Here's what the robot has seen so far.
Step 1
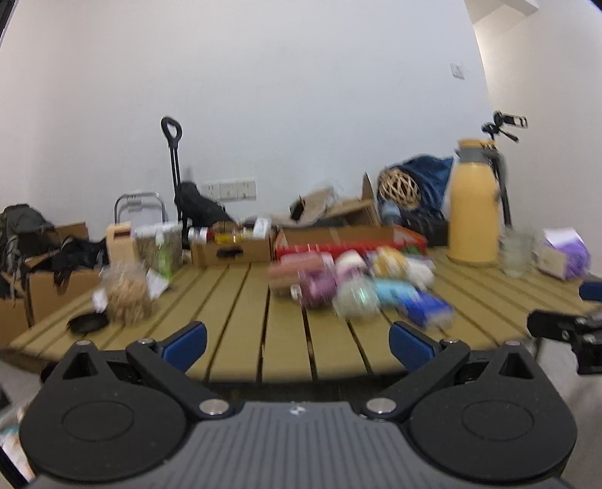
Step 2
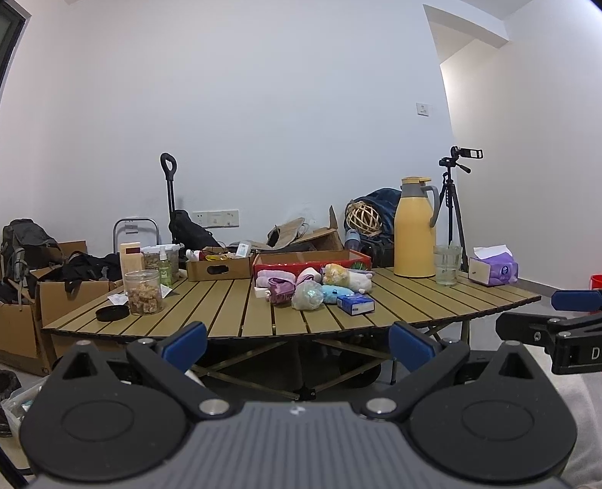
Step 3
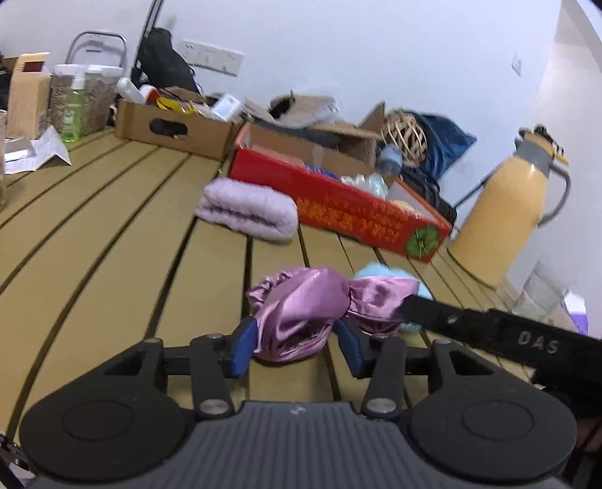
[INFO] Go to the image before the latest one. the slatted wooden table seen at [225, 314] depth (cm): 57.0
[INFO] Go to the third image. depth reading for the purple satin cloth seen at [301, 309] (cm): 14.8
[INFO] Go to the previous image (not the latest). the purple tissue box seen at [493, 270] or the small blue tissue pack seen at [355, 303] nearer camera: small blue tissue pack
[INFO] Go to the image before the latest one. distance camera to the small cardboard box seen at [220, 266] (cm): 90.9
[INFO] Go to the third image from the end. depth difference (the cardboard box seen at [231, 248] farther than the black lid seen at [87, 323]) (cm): 35.9
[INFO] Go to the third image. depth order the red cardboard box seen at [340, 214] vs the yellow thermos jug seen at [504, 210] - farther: yellow thermos jug
